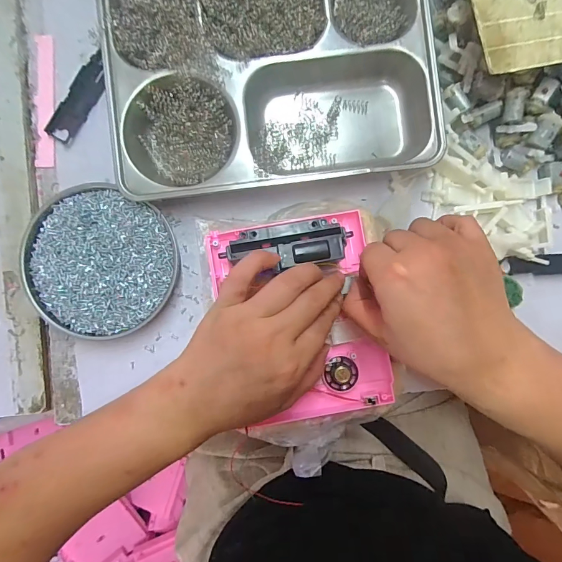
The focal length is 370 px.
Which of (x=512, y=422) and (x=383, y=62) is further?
(x=383, y=62)

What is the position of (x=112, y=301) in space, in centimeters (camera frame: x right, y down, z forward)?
(-14.7, 1.8, 32.7)

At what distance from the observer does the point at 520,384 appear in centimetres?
21.3

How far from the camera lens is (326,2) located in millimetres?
325

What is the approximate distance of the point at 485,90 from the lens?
32.1 centimetres

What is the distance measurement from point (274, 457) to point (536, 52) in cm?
44.6

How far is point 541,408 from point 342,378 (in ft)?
0.438

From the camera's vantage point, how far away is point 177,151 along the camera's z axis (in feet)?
1.093

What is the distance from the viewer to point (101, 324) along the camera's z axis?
32.5 cm

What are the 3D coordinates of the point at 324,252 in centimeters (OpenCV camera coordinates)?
(3.3, -2.2, 28.2)

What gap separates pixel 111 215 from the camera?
331 millimetres

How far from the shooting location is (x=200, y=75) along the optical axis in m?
0.317

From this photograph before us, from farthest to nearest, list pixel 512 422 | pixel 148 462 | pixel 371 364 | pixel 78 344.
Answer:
1. pixel 78 344
2. pixel 371 364
3. pixel 148 462
4. pixel 512 422

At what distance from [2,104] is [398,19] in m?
0.371

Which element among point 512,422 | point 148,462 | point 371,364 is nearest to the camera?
point 512,422

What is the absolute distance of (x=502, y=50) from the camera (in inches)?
11.18

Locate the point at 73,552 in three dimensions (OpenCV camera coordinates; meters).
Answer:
(-0.420, 0.548, 0.754)

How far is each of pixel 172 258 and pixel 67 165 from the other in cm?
13.8

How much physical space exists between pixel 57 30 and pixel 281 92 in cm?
22.4

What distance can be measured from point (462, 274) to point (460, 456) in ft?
0.930

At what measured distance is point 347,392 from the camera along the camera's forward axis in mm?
312

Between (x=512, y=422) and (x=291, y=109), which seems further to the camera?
(x=291, y=109)
